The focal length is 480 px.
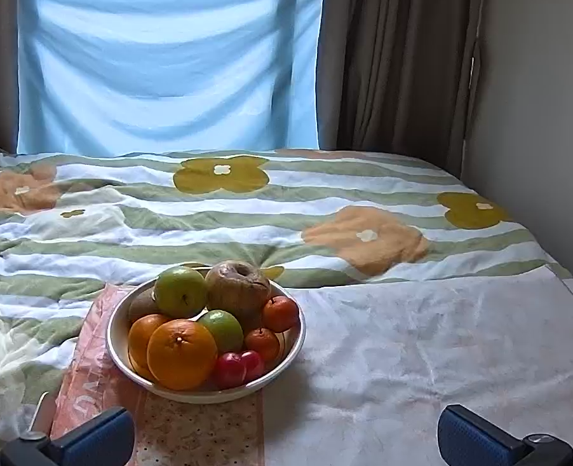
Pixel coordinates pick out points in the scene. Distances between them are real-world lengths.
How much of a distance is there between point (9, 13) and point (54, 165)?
0.623 metres

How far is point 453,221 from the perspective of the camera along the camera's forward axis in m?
1.196

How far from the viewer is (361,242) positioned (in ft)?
3.491

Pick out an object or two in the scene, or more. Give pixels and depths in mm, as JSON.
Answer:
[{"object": "cloth-covered table", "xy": [422, 345], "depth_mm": 499}, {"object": "white bowl", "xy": [218, 395], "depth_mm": 377}, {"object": "wrinkled brown apple", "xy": [239, 286], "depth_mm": 470}, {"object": "flowered quilt", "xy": [168, 205], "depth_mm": 1161}]

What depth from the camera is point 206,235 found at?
1.059 meters

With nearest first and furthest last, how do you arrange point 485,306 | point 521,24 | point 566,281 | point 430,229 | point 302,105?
point 485,306
point 566,281
point 430,229
point 521,24
point 302,105

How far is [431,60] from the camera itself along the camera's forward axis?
1.591m

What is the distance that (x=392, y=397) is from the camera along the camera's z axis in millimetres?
428

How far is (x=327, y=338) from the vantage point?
50.1 centimetres

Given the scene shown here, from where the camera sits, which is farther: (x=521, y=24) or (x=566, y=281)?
(x=521, y=24)

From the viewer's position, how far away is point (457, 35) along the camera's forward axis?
1.527m

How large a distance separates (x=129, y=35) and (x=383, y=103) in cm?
94.3

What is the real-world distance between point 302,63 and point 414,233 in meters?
0.914

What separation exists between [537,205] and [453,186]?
0.272 m

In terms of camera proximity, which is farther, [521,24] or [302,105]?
[302,105]

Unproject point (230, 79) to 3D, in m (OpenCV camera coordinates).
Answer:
(-0.205, -0.574, 1.686)

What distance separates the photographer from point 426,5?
1.488m

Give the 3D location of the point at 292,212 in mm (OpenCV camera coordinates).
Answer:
(15, -51, 1174)
